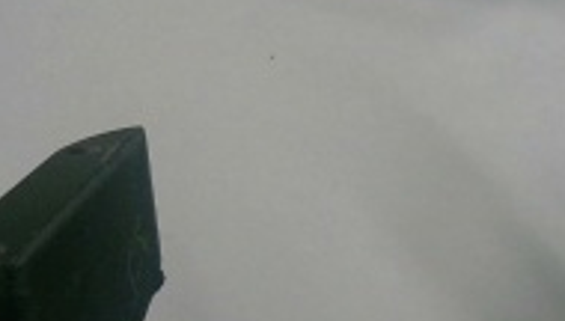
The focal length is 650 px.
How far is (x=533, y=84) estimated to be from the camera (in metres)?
0.16

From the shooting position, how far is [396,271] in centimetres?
15.3

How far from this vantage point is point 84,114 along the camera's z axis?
0.22m

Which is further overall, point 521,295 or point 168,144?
point 168,144

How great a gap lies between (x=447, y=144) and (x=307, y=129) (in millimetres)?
41

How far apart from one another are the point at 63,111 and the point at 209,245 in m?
0.08

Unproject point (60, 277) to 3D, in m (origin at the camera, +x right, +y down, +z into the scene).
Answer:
(-0.025, 0.013, 0.076)

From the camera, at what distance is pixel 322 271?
0.528 feet

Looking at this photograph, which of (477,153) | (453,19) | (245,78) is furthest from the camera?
(245,78)

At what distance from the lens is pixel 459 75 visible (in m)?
0.17

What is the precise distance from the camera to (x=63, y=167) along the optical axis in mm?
91

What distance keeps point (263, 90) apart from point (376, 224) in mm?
59

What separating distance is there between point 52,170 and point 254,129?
104 millimetres

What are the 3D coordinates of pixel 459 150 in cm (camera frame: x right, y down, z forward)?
(4.5, -0.3, 16.0)

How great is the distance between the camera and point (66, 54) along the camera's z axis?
242mm

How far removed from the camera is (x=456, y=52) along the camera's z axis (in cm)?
17.5

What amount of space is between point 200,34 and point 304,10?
37 mm

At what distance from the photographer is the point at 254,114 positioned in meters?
0.19

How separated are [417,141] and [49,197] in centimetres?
10.6

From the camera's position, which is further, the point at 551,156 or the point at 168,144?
the point at 168,144

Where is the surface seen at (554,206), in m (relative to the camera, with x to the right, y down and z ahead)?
(0.063, 0.011, 0.144)

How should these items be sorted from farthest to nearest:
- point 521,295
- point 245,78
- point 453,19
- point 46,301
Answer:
point 245,78 → point 453,19 → point 521,295 → point 46,301
